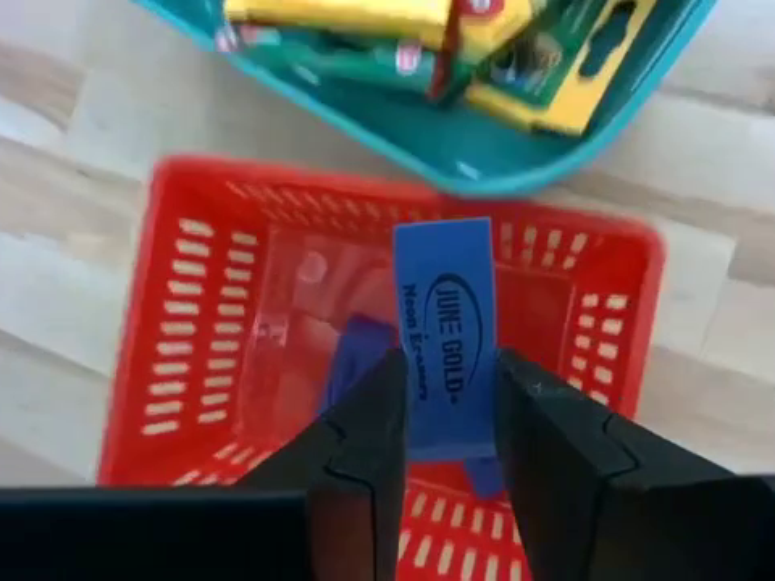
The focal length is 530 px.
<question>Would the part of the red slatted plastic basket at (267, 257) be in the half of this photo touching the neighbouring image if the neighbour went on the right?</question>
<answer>no</answer>
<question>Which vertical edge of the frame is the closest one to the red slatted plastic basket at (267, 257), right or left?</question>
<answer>left</answer>
